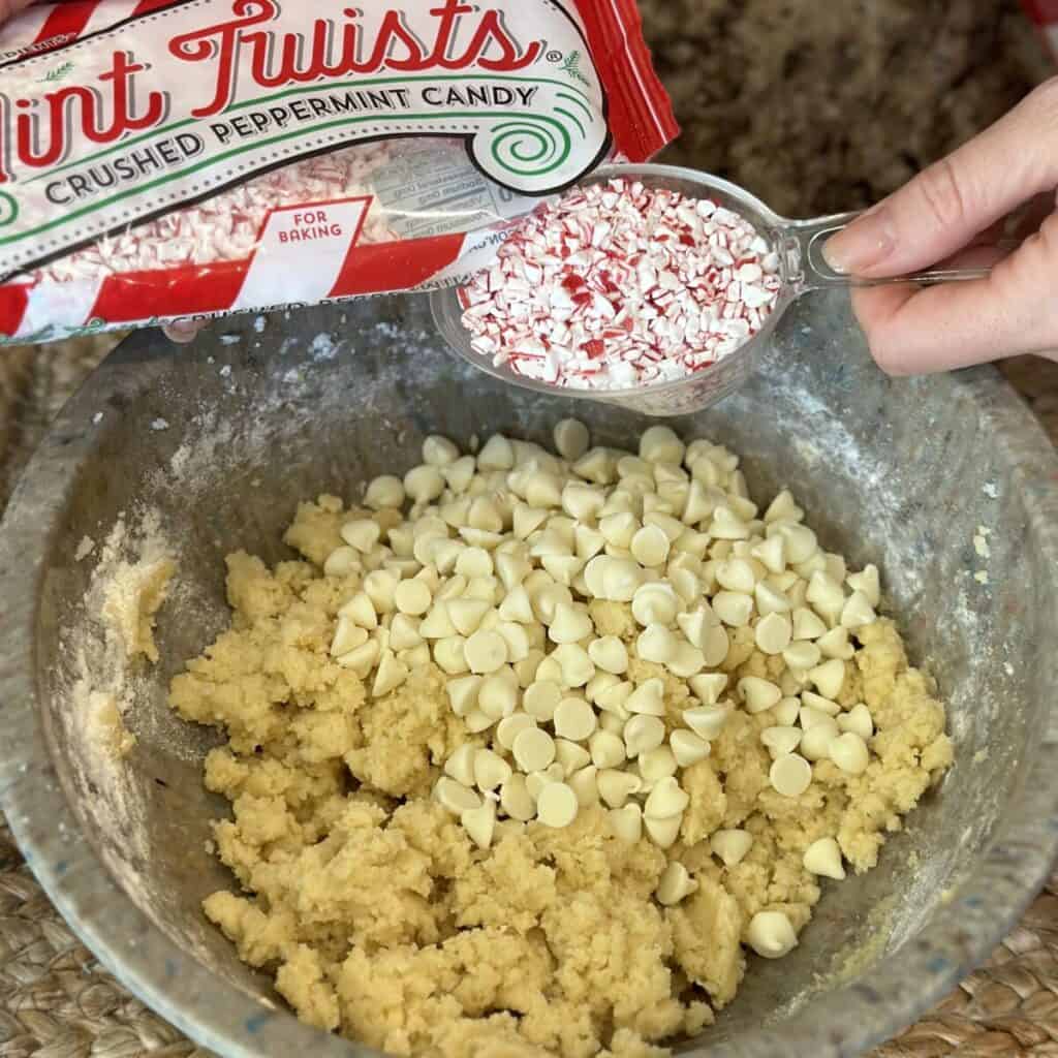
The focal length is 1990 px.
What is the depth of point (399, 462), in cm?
52.1
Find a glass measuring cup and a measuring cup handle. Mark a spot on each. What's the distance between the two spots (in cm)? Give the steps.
Glass measuring cup: at (739, 363), depth ≈ 45.3 cm
Measuring cup handle: at (827, 276), depth ≈ 44.7 cm
Gap across the image ≈ 2.7 cm
Depth gap = 45.3 − 44.7 = 0.6 cm
Distance = √(gap across the image² + depth gap²) = √(2.7² + 0.6²) = 2.8 cm
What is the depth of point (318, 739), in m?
0.451
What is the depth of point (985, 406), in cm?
45.3
